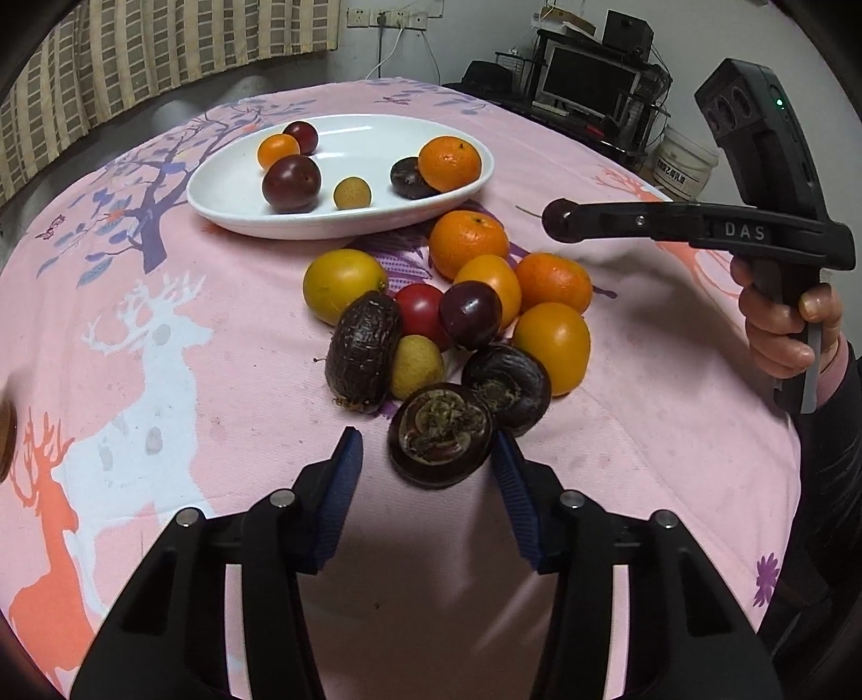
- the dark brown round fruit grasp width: 3.8 cm
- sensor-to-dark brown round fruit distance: 10.7 cm
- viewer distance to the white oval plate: 16.7 cm
